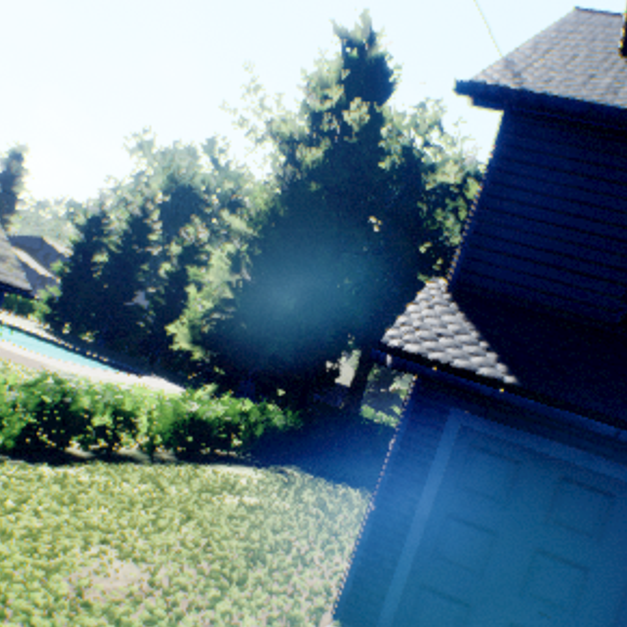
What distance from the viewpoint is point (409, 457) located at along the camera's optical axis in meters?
8.53

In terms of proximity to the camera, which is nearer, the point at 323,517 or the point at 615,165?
the point at 615,165

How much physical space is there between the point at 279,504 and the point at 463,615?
7.40 m

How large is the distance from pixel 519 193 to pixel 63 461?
11.4 m

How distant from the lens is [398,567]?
8296 mm

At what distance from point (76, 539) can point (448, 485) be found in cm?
509

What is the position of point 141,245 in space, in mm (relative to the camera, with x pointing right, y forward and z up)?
(-14090, 58604, 5273)

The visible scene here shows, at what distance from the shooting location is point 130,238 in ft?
188

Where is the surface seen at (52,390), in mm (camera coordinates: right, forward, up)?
(-6097, 16387, -1891)

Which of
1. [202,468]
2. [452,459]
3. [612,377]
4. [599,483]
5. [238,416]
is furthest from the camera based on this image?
[238,416]

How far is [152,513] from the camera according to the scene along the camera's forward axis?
37.1ft

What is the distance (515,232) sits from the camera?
8.66m

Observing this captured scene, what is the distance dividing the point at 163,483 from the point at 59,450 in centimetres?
313

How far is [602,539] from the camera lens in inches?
301

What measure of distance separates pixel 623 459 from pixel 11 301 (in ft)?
212

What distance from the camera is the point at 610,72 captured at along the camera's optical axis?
32.1 ft

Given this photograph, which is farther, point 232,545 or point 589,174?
point 232,545

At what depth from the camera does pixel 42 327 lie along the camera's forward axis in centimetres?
5812

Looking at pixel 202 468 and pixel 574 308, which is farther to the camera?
pixel 202 468

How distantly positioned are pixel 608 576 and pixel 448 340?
328 cm

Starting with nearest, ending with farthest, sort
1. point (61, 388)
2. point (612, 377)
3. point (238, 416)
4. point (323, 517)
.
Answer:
point (612, 377)
point (323, 517)
point (61, 388)
point (238, 416)

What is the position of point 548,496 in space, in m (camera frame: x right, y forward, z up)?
(2.80, 7.95, -2.20)

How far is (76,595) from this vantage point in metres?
7.34
